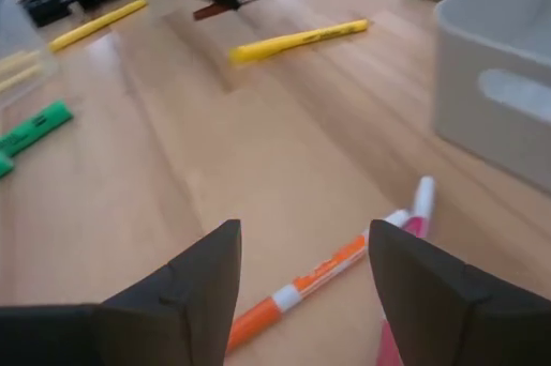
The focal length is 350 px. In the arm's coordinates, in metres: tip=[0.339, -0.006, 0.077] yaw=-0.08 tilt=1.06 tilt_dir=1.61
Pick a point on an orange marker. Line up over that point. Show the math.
Orange marker: pixel (306, 292)
Spot straight below the gripper: (334, 321)
Gap right in the image ≈ -0.014 m
Gap up in the image ≈ 0.016 m
Image right, in the arm's axes = (cos(yaw), sin(yaw)) = (cos(-0.08), sin(-0.08)) = (0.997, -0.080)
Image up, in the arm's axes = (-sin(yaw), cos(yaw)) = (0.080, 0.997)
Move = gap right × image right + gap up × image up = -0.014 × (0.997, -0.080) + 0.016 × (0.080, 0.997) = (-0.013, 0.017) m
New position = tip + move = (0.339, -0.006) + (-0.013, 0.017) = (0.326, 0.011) m
Distance to move = √((-0.013)² + 0.017²) = 0.021 m
Already lined up (within 0.02 m)? 0.021 ≥ 0.02, so no
